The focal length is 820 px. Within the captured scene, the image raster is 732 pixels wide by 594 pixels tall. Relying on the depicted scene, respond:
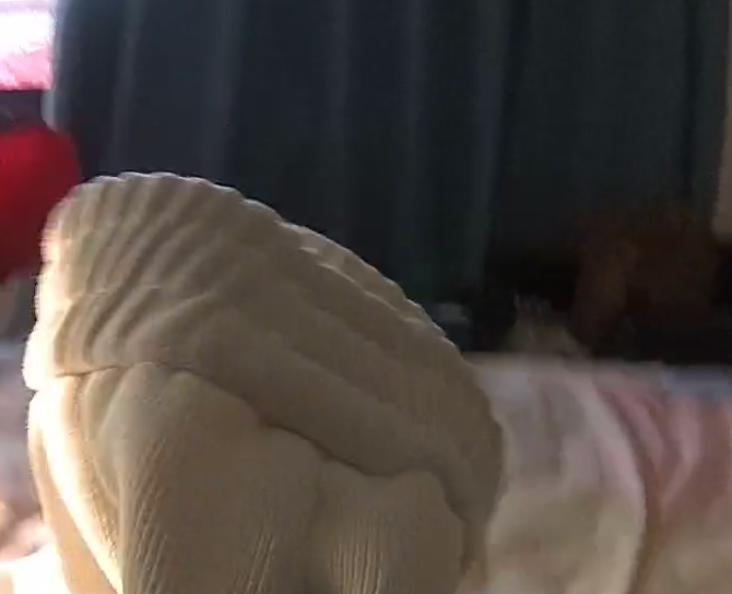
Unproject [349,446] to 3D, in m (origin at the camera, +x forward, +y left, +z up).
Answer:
(0.095, 0.002, -0.017)

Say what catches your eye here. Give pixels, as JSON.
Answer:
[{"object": "cream ribbed knit garment", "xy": [258, 436]}]

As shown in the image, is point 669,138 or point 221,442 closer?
point 221,442

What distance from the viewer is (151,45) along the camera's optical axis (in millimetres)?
1557

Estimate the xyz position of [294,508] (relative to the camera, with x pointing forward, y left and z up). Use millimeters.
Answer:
(89, 8, -24)

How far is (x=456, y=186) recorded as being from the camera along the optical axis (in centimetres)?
180.5

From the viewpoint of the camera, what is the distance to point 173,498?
84 millimetres

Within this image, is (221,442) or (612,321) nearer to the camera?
(221,442)

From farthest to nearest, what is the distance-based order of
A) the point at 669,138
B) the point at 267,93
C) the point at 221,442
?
1. the point at 669,138
2. the point at 267,93
3. the point at 221,442

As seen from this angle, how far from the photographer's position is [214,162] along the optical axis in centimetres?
163.1

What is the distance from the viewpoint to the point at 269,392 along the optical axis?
9.3 cm

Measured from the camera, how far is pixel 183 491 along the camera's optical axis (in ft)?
0.279

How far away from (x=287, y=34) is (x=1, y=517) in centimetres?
140.9

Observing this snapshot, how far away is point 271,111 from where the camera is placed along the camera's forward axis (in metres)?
1.680

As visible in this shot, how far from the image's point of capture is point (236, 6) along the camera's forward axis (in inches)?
62.97

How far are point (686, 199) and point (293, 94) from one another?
1043 millimetres

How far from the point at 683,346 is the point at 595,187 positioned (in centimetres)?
77.1

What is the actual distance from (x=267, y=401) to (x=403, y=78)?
1725 mm
